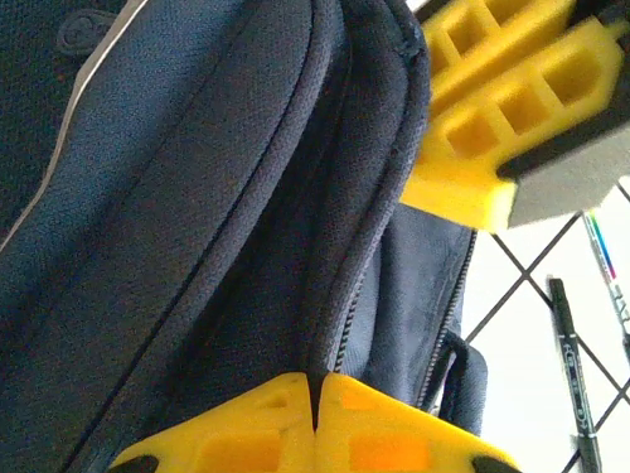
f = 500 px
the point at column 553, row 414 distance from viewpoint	30.4 cm.
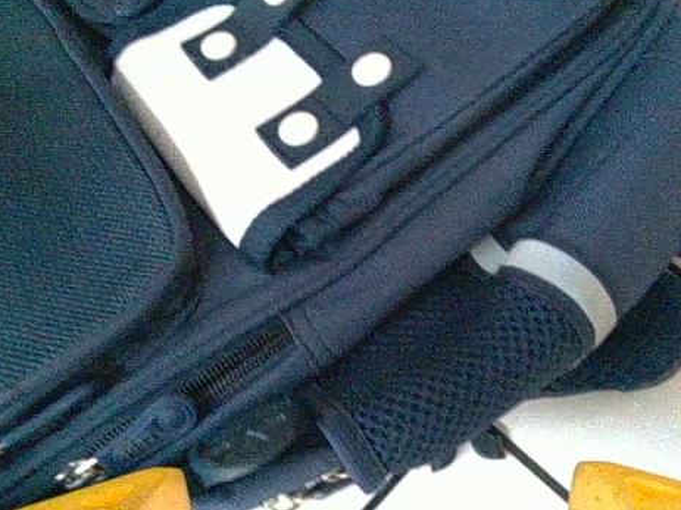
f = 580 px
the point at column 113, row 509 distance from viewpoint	7.5 cm.
